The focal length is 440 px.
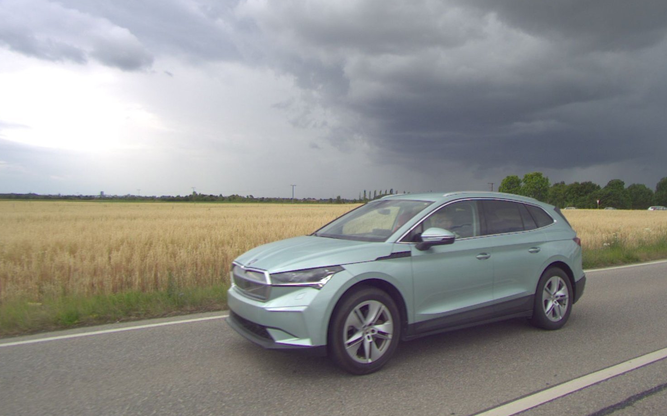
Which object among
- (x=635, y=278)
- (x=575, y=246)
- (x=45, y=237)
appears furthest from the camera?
(x=635, y=278)

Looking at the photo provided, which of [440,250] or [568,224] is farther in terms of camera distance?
[568,224]

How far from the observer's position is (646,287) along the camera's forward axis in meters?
7.77

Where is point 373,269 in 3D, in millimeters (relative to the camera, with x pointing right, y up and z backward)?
(397, -578, -4371)

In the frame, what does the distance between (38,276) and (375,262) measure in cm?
557

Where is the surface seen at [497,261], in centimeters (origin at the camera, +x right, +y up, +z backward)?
(176, -55, -475)

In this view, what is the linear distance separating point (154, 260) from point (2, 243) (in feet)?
8.22

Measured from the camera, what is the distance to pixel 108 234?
828cm

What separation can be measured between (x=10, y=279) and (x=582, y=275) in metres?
8.21

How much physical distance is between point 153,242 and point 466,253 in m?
6.14

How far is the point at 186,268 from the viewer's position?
26.6 feet

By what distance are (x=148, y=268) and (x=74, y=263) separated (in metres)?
1.16

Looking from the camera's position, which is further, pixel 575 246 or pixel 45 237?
pixel 45 237

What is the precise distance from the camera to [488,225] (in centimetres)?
552

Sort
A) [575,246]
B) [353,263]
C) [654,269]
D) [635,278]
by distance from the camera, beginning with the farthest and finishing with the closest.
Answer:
1. [654,269]
2. [635,278]
3. [575,246]
4. [353,263]

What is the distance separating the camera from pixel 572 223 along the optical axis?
5.93m

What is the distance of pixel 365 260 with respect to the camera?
14.0ft

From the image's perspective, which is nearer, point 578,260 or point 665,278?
point 578,260

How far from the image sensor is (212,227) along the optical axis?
10528 millimetres

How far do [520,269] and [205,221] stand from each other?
834 centimetres

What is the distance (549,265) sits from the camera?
528 centimetres

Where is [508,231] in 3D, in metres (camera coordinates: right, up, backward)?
(1.84, -0.23, -4.64)

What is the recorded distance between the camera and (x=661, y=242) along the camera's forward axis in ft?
47.0
